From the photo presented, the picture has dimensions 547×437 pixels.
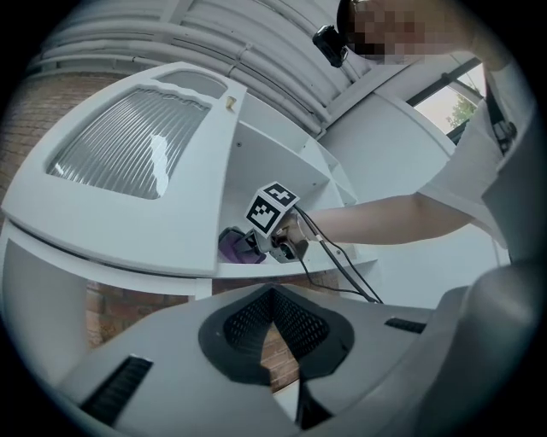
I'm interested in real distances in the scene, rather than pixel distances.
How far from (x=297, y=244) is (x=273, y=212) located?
0.314 ft

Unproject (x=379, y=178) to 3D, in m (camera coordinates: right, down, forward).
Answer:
(0.806, -0.308, 0.803)

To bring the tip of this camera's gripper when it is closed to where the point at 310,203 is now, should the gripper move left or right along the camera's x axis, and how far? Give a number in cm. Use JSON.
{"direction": "right", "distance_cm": 15.1}

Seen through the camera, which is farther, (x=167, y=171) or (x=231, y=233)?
(x=231, y=233)

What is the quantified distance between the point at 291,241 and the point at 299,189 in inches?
12.32

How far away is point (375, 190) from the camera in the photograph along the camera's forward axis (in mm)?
816

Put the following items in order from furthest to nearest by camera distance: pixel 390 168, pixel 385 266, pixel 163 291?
pixel 390 168, pixel 385 266, pixel 163 291

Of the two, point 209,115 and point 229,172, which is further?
point 229,172

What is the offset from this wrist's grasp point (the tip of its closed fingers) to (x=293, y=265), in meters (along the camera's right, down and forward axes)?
(0.022, 0.015, 0.074)

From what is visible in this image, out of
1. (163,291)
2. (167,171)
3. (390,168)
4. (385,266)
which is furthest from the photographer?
(390,168)

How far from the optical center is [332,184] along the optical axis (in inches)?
18.58

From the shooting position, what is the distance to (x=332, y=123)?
1.223 m

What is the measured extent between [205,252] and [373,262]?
71.0 centimetres

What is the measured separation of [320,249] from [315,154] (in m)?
0.449

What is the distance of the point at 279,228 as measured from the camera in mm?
251

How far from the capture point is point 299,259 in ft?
0.824

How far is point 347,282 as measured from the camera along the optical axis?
600 millimetres

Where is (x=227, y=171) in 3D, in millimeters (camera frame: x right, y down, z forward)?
(-150, -154, 395)

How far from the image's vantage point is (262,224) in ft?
0.757

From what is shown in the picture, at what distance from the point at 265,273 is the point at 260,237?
0.324ft

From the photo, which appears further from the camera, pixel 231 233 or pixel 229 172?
pixel 229 172

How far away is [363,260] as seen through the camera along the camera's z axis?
371 mm

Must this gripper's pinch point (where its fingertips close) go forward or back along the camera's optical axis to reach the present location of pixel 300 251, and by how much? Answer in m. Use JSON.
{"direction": "forward", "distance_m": 0.153}

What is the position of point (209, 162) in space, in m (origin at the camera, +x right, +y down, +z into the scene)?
(-0.080, -0.071, 0.145)

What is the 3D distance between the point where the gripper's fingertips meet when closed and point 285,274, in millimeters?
64

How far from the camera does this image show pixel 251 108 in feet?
1.495

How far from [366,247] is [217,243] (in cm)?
69.5
